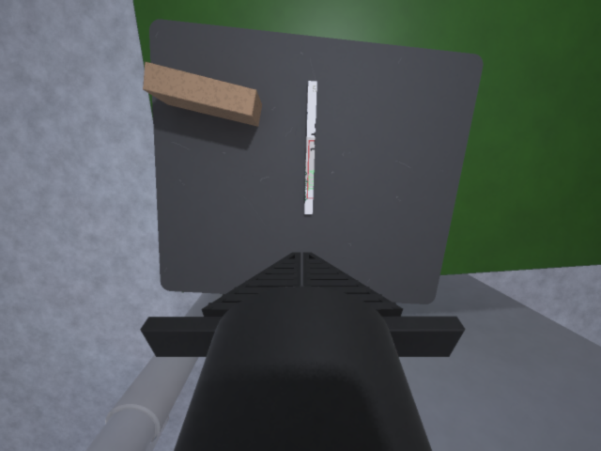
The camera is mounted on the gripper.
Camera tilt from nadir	12 deg
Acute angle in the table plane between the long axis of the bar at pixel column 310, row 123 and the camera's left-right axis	89 deg
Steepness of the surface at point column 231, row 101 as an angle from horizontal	0 deg
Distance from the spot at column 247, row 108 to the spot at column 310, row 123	9.0 cm
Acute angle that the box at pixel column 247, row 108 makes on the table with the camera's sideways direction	13 deg
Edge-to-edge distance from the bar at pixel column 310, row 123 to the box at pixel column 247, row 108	6.2 cm
